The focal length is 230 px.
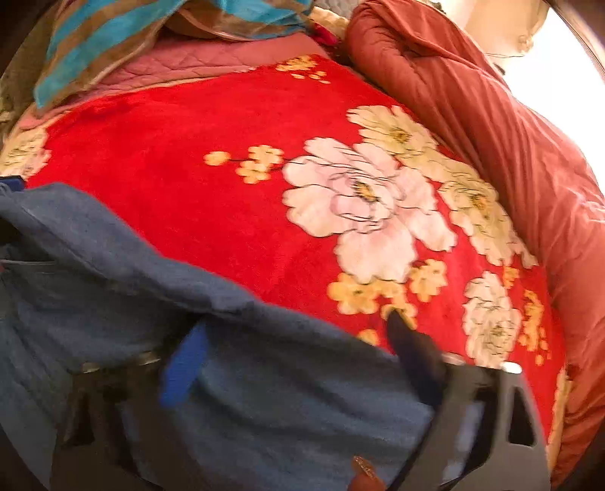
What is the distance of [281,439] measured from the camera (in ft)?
0.259

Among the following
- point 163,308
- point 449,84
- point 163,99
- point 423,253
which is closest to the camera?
point 163,308

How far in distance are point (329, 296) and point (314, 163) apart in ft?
0.390

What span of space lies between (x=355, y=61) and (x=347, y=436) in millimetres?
618

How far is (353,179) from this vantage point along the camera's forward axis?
19.8cm

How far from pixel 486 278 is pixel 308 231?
0.195m

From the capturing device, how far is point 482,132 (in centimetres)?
25.7

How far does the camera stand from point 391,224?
18.1 centimetres

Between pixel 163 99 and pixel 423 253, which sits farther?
pixel 163 99

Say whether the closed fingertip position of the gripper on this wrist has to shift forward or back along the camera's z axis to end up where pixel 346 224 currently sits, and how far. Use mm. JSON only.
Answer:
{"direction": "forward", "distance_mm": 39}

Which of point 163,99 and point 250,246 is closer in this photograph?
point 250,246

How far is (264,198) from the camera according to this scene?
0.164 meters

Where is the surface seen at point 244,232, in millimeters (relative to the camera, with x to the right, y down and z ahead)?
(-36, -10, 146)

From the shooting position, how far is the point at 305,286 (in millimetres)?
138

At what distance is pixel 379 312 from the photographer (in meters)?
0.140

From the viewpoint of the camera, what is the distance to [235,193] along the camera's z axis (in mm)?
160

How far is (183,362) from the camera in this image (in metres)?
0.065

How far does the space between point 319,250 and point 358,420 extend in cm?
10.7

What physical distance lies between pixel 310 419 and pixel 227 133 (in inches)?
8.89

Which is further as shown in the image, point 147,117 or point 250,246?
point 147,117

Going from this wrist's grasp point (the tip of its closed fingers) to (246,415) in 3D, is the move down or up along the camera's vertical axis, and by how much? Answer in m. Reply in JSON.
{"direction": "down", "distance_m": 0.039}

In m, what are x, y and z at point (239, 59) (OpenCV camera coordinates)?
(-0.111, -0.344, 0.304)

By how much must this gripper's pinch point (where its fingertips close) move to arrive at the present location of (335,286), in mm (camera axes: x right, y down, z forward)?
(21, -13, 13)

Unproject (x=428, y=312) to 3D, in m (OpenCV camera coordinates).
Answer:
(0.095, 0.047, 0.149)

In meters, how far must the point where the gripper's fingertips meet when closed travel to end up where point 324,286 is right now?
0.022

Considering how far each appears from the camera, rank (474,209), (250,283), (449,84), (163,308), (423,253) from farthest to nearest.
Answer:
(449,84) > (474,209) > (423,253) > (250,283) > (163,308)

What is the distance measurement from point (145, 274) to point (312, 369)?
79 millimetres
